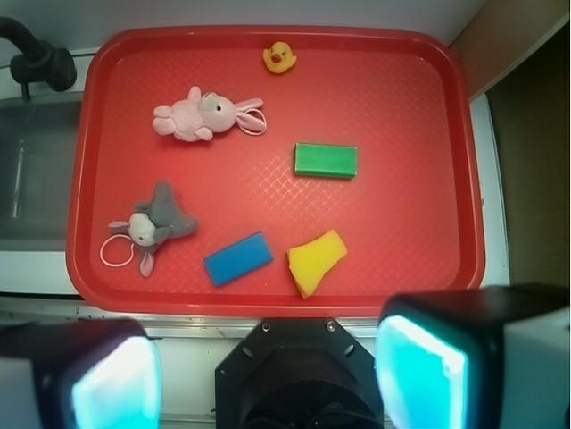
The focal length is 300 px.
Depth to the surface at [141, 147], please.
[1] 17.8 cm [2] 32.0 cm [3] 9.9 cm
[2]
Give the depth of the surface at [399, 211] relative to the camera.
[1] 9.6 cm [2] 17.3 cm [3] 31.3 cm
[3]
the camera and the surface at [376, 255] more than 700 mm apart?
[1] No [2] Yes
[1]
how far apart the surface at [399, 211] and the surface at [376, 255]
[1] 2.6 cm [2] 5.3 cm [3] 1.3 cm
[2]
